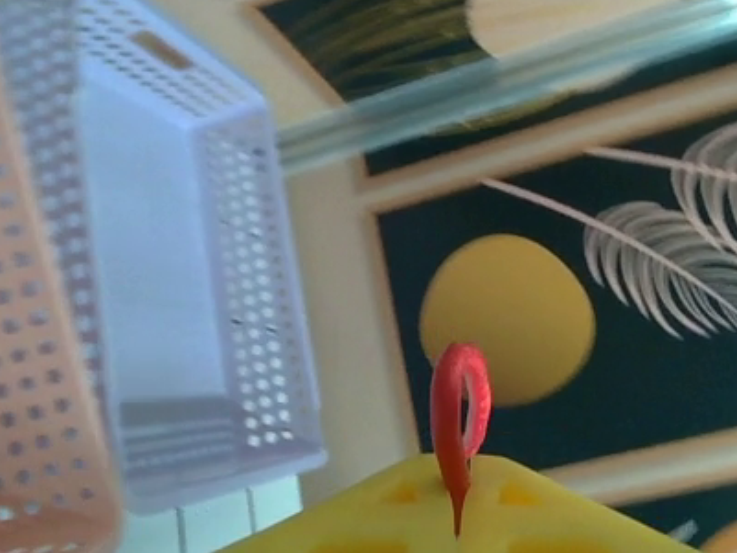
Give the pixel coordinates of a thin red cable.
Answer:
(460,412)

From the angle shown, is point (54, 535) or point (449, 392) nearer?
point (449, 392)

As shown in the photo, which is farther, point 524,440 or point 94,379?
point 524,440

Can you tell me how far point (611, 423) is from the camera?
69.5 centimetres

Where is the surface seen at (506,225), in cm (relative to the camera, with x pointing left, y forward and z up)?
(-14.9, 77.0, 5.5)

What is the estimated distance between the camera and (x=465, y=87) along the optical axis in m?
0.789

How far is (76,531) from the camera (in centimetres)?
37.3

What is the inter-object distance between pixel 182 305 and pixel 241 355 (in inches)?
2.74

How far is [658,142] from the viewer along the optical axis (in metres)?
0.723

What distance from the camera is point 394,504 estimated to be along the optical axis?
0.266ft

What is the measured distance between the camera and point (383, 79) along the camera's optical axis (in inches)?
30.63

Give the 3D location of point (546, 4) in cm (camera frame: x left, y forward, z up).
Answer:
(-17.5, 68.6, 26.8)

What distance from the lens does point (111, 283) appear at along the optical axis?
1.766ft

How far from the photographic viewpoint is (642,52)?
2.415 ft

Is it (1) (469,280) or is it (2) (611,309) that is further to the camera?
(1) (469,280)

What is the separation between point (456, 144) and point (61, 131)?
47.3 cm

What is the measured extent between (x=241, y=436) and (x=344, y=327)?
0.710ft

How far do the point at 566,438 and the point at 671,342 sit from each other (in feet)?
0.456
